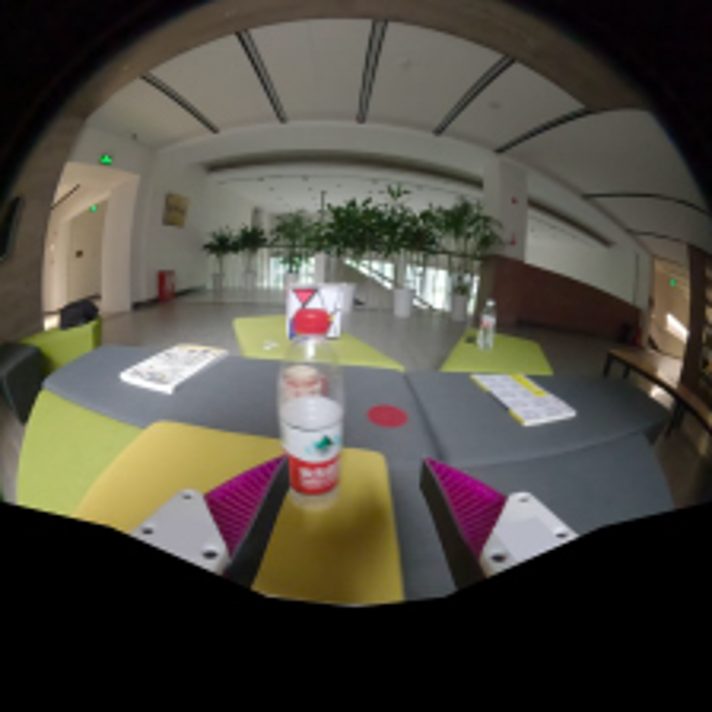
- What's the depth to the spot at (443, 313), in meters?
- It's 4.84 meters away.
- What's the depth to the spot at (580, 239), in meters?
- It's 5.66 meters away.
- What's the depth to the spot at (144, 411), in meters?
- It's 0.49 meters away.
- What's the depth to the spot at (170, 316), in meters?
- It's 3.25 meters away.
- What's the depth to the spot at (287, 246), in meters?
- It's 5.81 meters away.
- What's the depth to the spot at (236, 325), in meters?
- It's 1.29 meters away.
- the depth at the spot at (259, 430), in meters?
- Estimated at 0.51 meters.
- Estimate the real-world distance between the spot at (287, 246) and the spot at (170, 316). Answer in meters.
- Around 3.36 meters, point to point.
